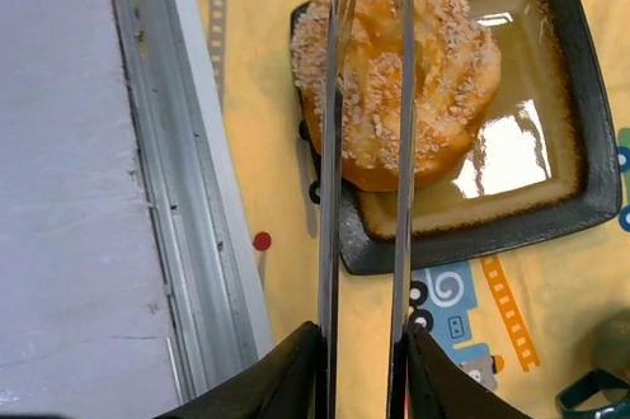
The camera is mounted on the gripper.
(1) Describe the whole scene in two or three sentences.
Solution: A round, golden-brown baked item with pale bits on top sits on a dark-rimmed, squarish plate with a glossy brown center. The plate rests on a yellow surface printed with colorful cartoon-like shapes, and a pale panel with a grey metal strip runs along the left. Two long, thin gripper fingers reach up from the bottom, passing in front of the baked item.
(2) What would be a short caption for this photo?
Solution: Gripper over a topped bun on a plate
(3) After a 3 inches push forward along its pointing axis, is the end effector still shy of the bread at (422,88)? Reply YES or NO.
Solution: YES
